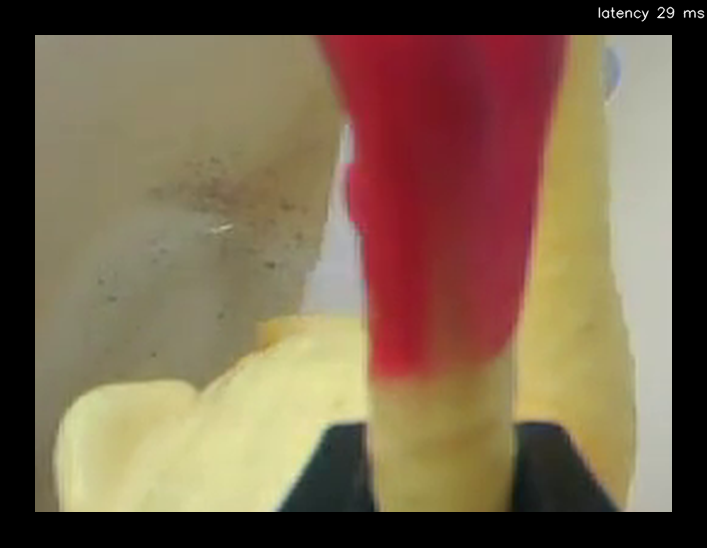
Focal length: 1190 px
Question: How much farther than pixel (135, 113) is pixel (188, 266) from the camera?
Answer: 4.5 cm

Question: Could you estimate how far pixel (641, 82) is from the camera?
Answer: 29.1 cm

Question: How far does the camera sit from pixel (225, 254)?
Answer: 34.6 cm

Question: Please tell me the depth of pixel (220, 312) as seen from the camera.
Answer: 33.5 cm

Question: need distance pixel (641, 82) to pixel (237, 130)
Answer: 10.9 cm

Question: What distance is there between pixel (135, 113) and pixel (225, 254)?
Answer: 6.3 cm

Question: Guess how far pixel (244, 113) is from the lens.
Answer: 32.0 cm

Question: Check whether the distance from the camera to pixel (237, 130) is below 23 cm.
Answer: no

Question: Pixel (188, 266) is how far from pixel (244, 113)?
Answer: 4.8 cm

